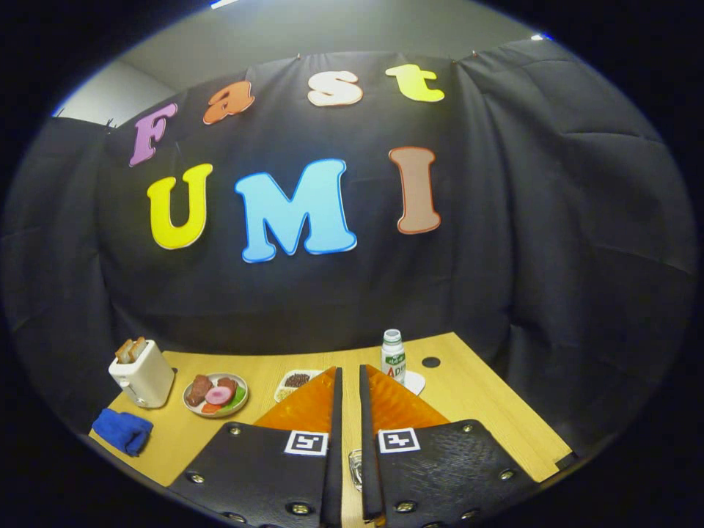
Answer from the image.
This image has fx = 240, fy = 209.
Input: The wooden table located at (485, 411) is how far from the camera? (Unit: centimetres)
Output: 37.0 centimetres
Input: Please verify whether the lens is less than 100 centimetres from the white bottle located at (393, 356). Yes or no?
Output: yes
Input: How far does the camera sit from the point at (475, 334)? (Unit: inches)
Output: 30.1 inches
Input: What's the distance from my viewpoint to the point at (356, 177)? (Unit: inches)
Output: 28.6 inches
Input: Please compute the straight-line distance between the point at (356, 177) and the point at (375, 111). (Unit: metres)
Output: 0.322 metres
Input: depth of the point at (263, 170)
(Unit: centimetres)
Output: 69.5 centimetres
